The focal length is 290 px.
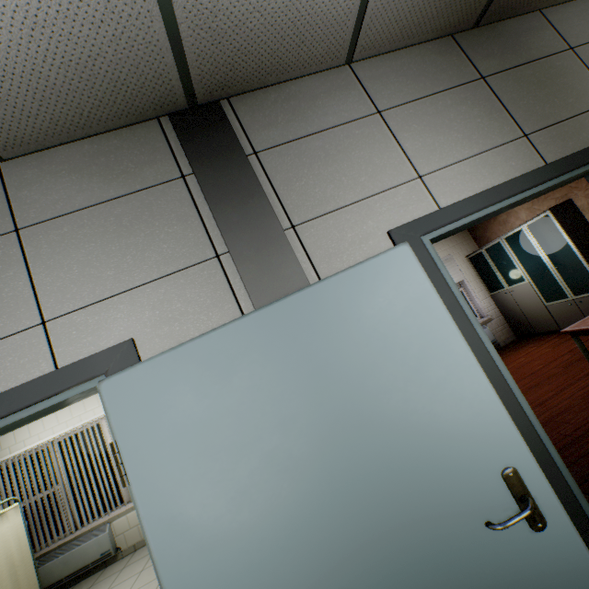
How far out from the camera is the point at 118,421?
1.15 meters

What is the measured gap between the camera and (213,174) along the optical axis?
1.55 m

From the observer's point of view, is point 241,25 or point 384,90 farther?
point 384,90

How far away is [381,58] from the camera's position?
75.1 inches

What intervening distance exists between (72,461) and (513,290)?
9.52 m

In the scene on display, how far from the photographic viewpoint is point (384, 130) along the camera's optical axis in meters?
1.76

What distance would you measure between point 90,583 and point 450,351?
22.6 ft

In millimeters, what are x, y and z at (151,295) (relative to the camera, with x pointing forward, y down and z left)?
(1386, 6, 673)

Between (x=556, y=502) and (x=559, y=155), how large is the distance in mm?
1930

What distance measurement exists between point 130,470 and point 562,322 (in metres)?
7.30

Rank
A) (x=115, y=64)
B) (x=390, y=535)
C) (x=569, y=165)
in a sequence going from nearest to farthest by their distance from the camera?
1. (x=390, y=535)
2. (x=115, y=64)
3. (x=569, y=165)

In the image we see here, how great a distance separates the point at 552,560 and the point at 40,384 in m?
2.09

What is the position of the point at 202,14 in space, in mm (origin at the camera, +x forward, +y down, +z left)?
(1274, -1213, 396)

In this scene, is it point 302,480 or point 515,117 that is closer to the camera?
point 302,480

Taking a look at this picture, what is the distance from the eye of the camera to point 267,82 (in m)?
1.71

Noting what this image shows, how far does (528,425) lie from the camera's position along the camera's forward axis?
138 centimetres

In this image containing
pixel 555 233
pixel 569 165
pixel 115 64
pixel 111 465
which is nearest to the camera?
pixel 115 64

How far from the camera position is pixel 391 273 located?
1.30 meters

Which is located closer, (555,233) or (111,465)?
(555,233)

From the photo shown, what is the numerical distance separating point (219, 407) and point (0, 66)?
1.57 m

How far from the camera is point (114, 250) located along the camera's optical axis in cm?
142

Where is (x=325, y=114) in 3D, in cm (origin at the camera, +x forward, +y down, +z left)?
(175, -107, -18)

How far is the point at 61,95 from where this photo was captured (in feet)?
4.33
